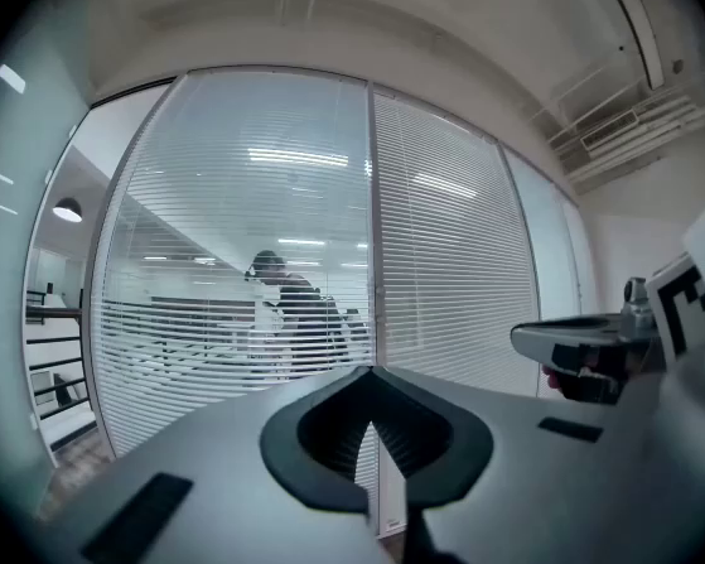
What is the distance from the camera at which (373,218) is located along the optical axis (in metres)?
0.643

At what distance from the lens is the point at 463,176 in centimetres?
80.9

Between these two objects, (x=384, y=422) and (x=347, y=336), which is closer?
(x=384, y=422)

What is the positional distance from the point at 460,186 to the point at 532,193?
771 millimetres

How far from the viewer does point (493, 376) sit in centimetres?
68.7

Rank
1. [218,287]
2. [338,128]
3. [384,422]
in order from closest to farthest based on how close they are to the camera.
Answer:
[384,422]
[218,287]
[338,128]

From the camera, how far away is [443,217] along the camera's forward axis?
28.69 inches

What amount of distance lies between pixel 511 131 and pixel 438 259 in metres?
1.515

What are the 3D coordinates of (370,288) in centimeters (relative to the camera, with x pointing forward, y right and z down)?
(61.9, 5.7, 2.1)

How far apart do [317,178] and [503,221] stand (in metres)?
0.989

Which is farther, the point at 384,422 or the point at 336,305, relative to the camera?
the point at 336,305

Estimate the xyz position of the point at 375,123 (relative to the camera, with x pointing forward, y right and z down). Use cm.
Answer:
(72.0, 9.0, -73.3)

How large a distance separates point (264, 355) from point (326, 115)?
3.145ft

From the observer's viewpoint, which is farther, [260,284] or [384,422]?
[260,284]

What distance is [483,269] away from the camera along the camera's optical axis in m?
0.747

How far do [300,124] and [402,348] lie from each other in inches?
37.52

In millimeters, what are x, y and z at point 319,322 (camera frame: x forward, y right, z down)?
(573, -101, 123)

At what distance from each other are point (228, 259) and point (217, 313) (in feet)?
0.533

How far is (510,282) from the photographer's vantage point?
791 millimetres

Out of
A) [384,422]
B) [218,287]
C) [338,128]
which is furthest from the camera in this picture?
[338,128]

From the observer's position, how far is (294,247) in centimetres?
58.2

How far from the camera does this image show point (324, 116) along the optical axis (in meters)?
0.672

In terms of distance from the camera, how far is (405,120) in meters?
0.772
